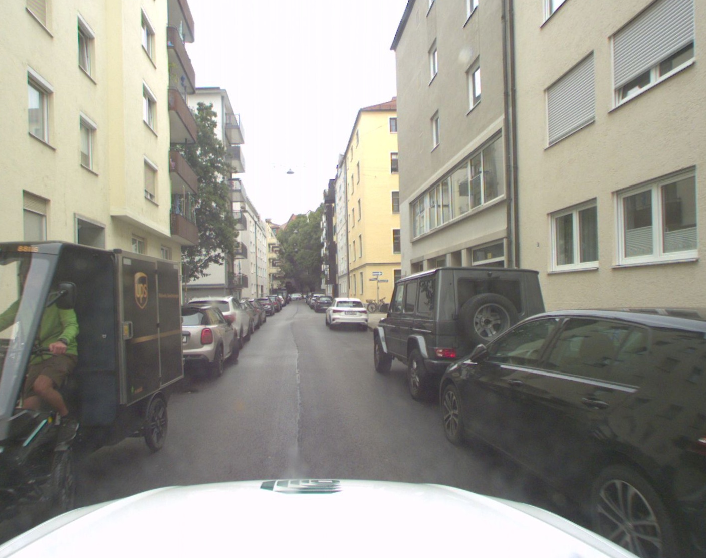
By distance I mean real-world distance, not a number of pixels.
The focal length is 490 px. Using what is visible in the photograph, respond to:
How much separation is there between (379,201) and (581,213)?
30.4 m

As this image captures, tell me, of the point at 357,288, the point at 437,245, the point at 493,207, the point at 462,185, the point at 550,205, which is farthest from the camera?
the point at 357,288

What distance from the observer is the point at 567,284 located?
10.9 m

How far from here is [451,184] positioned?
725 inches

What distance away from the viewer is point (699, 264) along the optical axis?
24.9ft

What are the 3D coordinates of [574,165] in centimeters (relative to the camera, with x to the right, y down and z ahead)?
(438, -226, 1062)

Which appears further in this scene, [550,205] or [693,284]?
[550,205]

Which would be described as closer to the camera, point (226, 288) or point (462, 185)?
point (462, 185)

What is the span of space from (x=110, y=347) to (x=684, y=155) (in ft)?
26.9

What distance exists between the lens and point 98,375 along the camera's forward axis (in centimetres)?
404

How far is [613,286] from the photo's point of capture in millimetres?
9412

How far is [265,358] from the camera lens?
463 inches

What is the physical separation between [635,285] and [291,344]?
9.48 meters

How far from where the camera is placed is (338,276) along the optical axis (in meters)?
65.9

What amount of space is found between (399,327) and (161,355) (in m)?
4.84

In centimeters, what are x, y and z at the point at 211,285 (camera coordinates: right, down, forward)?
(-1236, 55, 4030)

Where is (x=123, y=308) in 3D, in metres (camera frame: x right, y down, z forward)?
(-2.07, 0.26, 4.09)

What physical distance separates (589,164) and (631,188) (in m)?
1.28

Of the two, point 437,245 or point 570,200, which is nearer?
point 570,200

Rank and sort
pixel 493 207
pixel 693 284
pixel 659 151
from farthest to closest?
pixel 493 207 → pixel 659 151 → pixel 693 284

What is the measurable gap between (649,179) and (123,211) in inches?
541

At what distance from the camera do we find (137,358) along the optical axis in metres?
4.30

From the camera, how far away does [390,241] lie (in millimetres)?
41091
